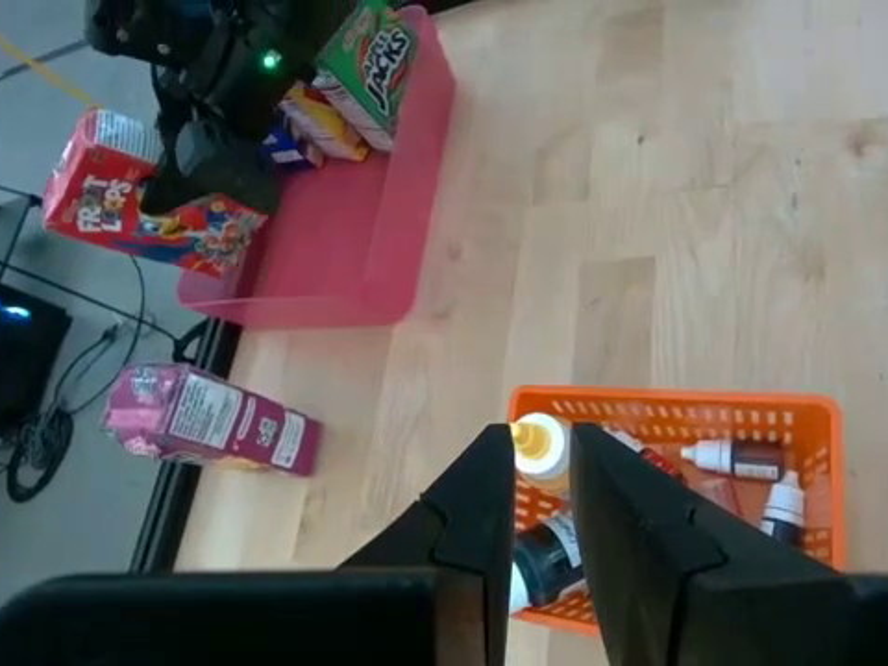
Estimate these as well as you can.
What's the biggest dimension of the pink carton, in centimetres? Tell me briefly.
A ruler laid along the pink carton would read about 13.2 centimetres.

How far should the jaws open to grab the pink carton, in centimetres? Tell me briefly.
Width-wise, the pink carton comes in at 5.1 centimetres.

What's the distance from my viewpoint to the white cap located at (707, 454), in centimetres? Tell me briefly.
The distance from the camera to the white cap located at (707, 454) is 30.3 centimetres.

